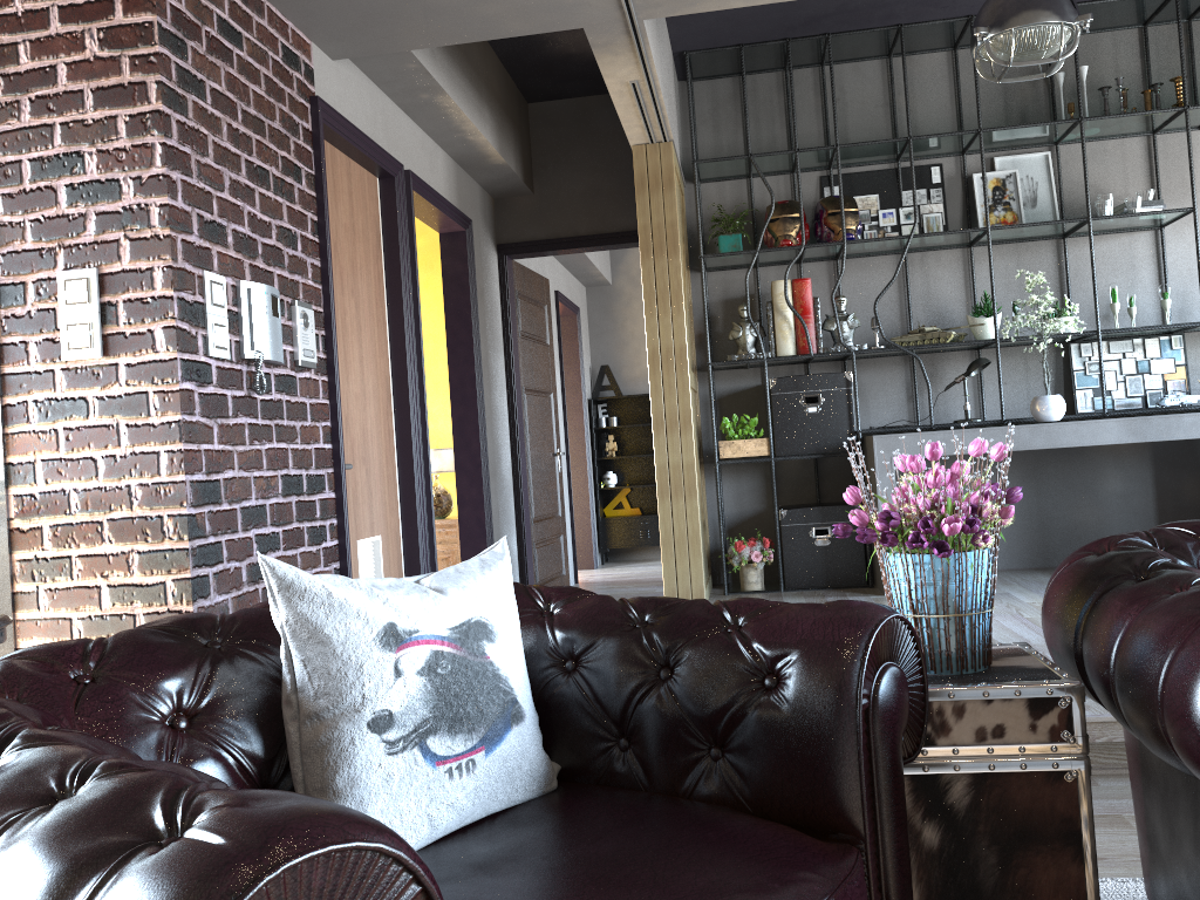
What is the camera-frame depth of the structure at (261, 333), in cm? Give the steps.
Edges: (258, 282), (260, 376)
Physical size across the view ≈ 31.1 cm
Size in pixels = √((260 − 258)² + (376 − 282)²) = 94 px
Focal length ≈ 1040 px
Depth = focal length × physical size / size in pixels = 1040 × 31.1 / 94 = 344.1 cm
